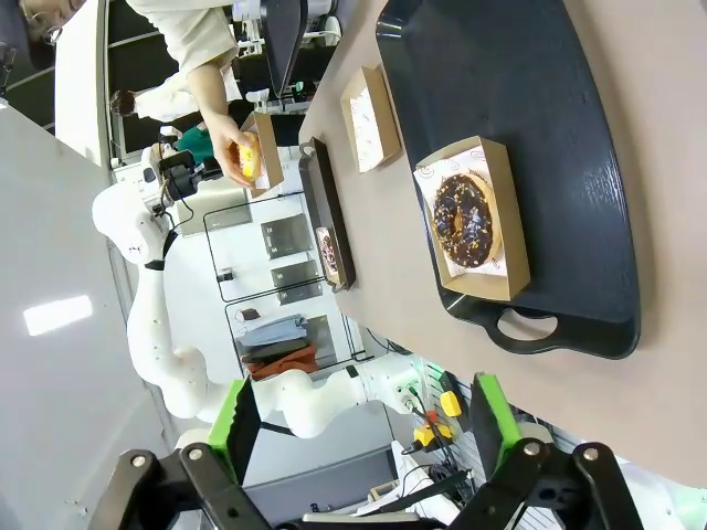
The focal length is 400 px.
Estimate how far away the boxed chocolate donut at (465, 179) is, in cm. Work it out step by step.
True size ≈ 14.7 cm
Edge pixels: (455, 142), (493, 299)
Apparent size = √((493 − 455)² + (299 − 142)²) = 162 px
Depth = focal length × true size / apparent size = 400 × 14.7 / 162 = 36.3 cm
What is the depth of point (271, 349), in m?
4.19
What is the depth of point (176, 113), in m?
2.12
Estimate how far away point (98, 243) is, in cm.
343.7
